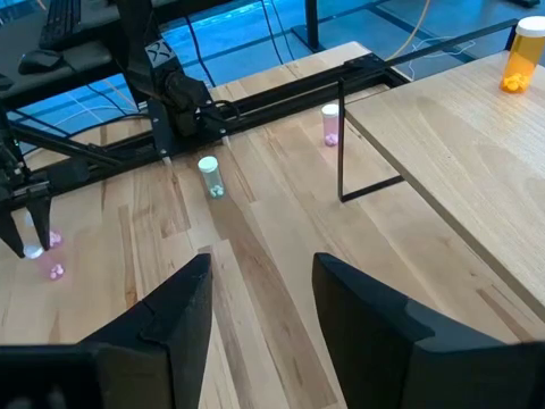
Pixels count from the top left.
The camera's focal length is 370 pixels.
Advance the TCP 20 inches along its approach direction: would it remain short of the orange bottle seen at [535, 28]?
Nope

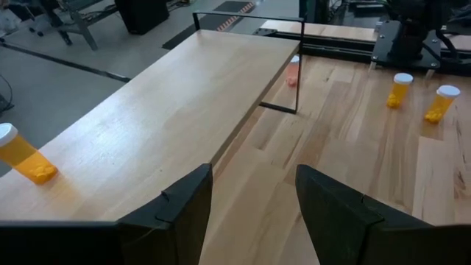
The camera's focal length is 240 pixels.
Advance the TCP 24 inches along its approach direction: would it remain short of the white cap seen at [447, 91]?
Nope

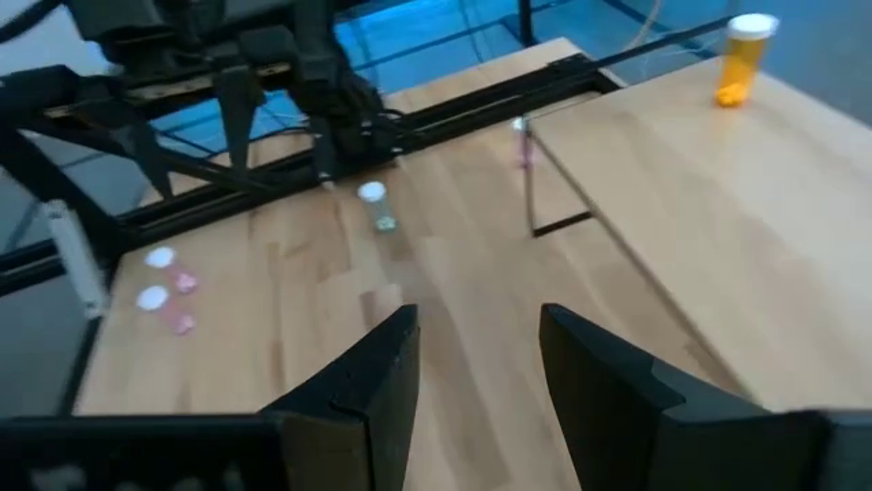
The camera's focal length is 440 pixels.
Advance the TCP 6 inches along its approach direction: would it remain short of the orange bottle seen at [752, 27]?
Yep

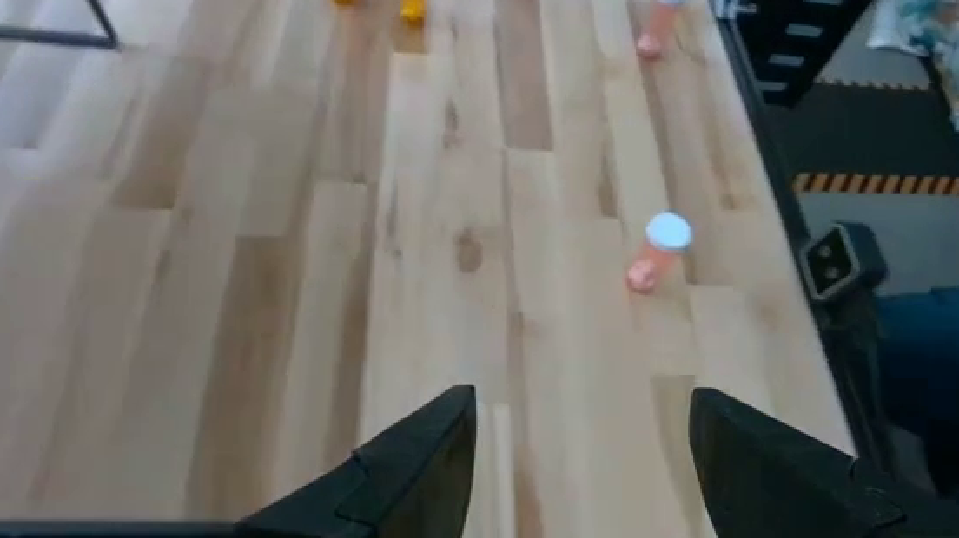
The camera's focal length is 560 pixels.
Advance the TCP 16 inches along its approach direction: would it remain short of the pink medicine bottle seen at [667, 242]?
Nope

